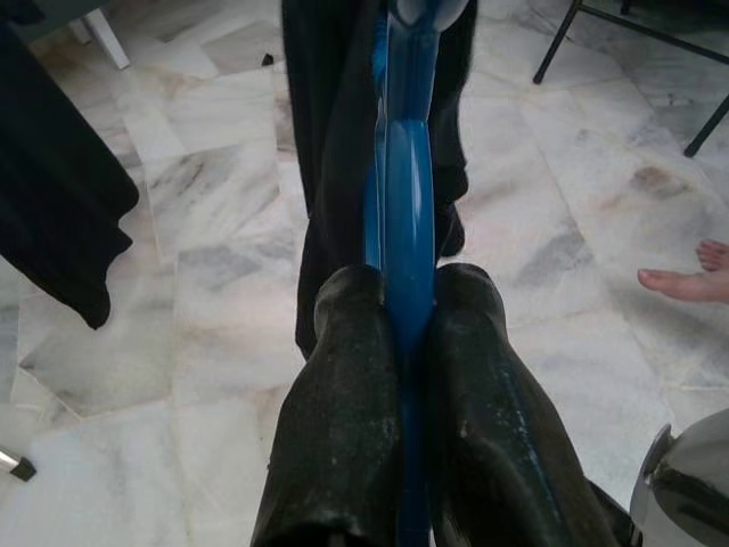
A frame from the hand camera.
[INFO] closer one (the point at (224, 228), the point at (65, 507)): point at (65, 507)
[INFO] the point at (84, 344) distance to camera (millimetres): 890
[INFO] camera distance the point at (204, 203) minus the point at (213, 462) (millimetres): 293
